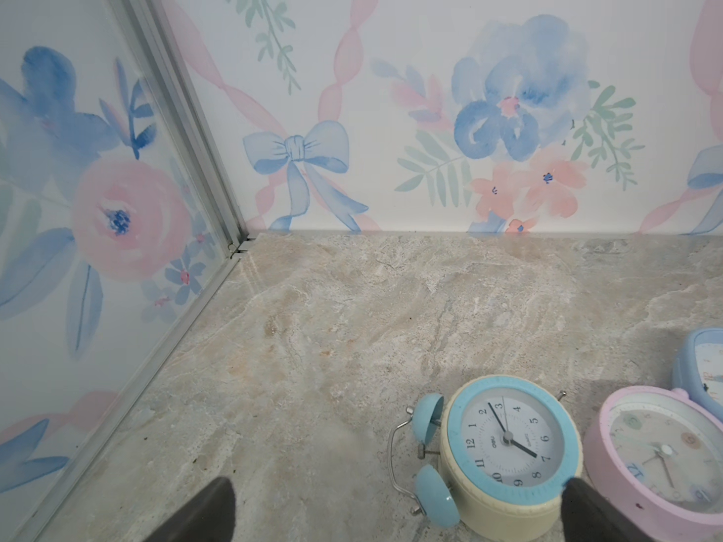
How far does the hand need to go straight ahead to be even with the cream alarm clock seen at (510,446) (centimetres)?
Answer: 8.1 centimetres from the fingertips.
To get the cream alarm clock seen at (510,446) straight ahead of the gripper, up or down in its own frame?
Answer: The gripper should go down.
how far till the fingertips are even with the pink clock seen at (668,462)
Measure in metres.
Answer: 0.083 metres ahead.
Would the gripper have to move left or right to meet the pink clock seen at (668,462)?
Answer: Right, as far as I can tell.
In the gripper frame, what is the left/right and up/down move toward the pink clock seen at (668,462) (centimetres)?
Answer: Move 16.8 centimetres to the right and 9.3 centimetres down.
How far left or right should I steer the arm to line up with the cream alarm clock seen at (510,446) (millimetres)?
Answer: 64 millimetres to the right.
